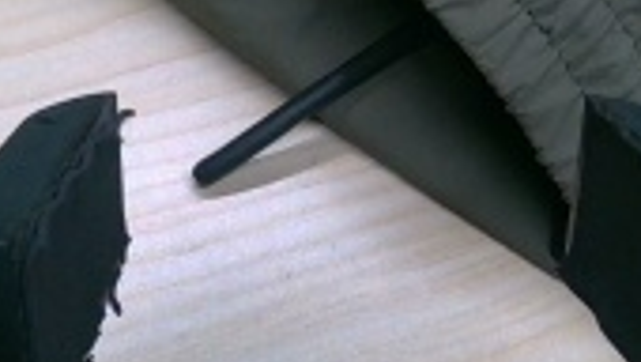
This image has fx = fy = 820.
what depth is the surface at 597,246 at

Its depth is about 9.8 cm.

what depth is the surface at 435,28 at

Its depth is about 17.9 cm.

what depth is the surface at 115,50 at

Its depth is about 19.1 cm.

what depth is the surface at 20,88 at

Its depth is about 18.2 cm.

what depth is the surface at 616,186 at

Its depth is about 9.3 cm.

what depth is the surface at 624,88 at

Its depth is about 16.9 cm.

